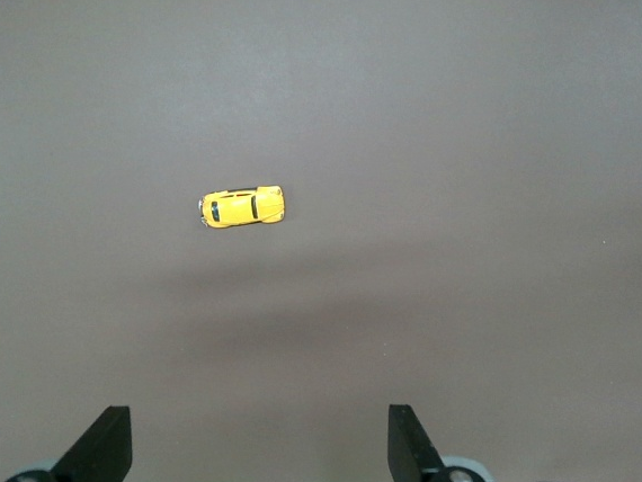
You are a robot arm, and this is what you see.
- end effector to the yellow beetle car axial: 401 millimeters
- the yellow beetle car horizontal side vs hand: Left
